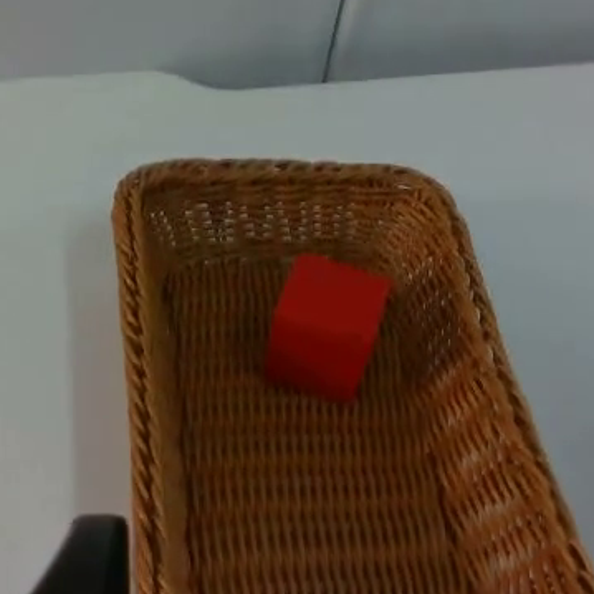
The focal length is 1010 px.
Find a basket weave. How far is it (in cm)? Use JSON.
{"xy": [386, 535], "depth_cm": 47.5}
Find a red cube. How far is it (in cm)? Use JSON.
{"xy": [330, 303], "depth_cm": 49.3}
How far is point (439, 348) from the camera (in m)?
0.526
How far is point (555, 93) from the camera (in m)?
0.723
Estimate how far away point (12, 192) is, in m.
0.623
